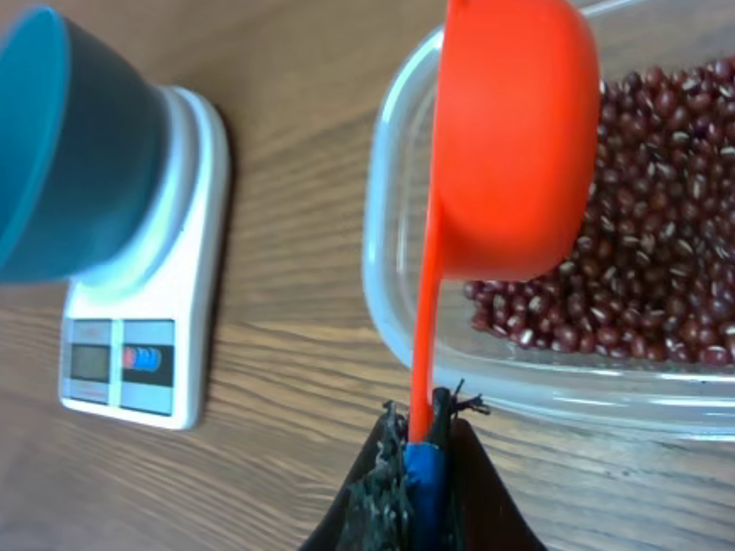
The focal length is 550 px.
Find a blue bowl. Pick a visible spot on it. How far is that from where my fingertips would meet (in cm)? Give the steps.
Where the fingertips would meet: pixel (438, 445), depth ~ 9.5 cm
Blue bowl: pixel (60, 133), depth ~ 26.5 cm
Forward = object depth - fingertip depth = 26.5 - 9.5 = 17.0 cm
Right of the fingertips ~ -18.4 cm
Down from the fingertips ~ -8.8 cm
Total distance = sqrt(forward**2 + right**2 + down**2) = sqrt(17.0**2 + (-18.4)**2 + (-8.8)**2) = 26.6 cm
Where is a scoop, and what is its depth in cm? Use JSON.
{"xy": [518, 84], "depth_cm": 9.6}
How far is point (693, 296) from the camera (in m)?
0.164
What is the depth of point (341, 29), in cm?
32.5
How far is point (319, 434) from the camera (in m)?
0.266
